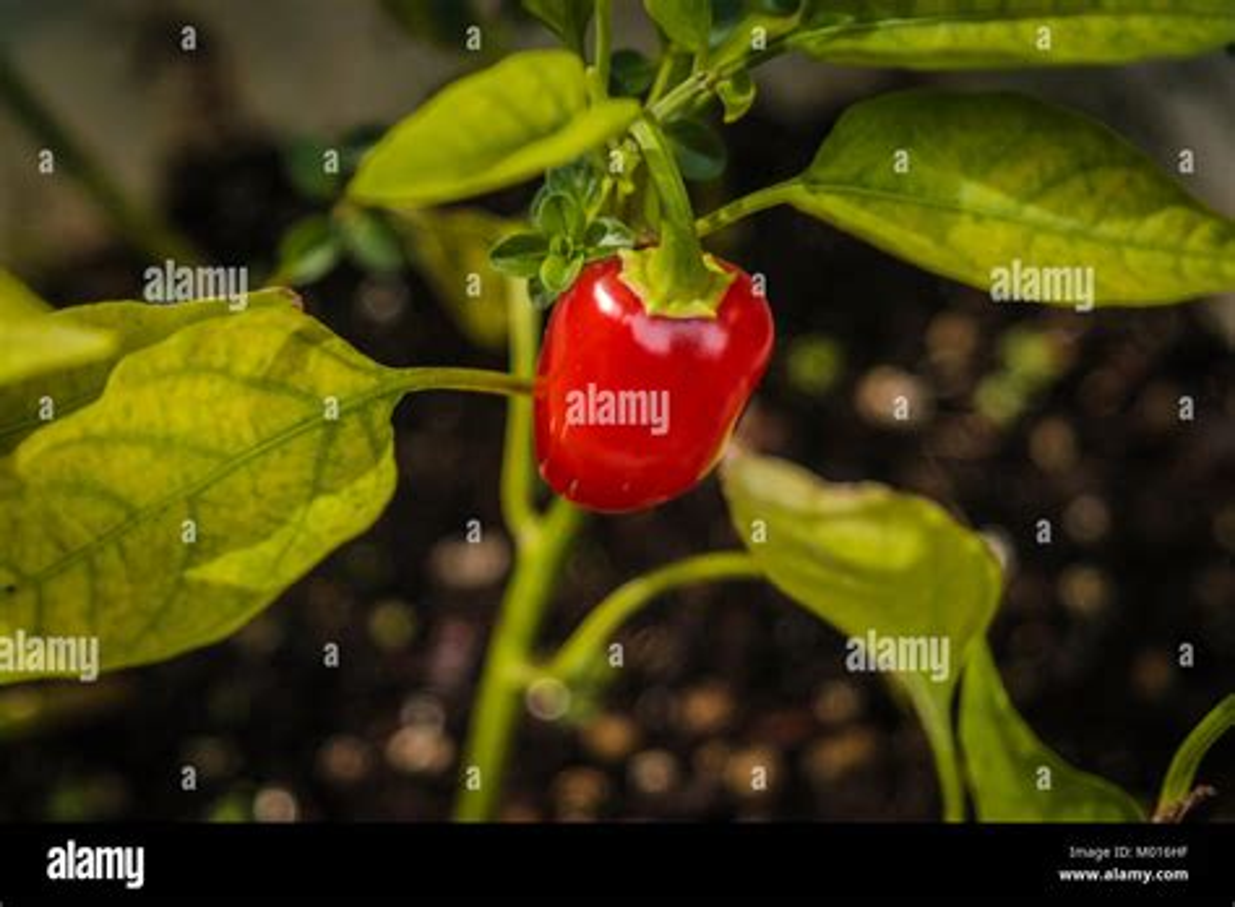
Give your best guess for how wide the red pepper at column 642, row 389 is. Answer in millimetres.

about 32 mm

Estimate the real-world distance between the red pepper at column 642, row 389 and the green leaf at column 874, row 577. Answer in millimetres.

about 67 mm

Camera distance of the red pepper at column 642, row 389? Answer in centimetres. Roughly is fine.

about 40 cm

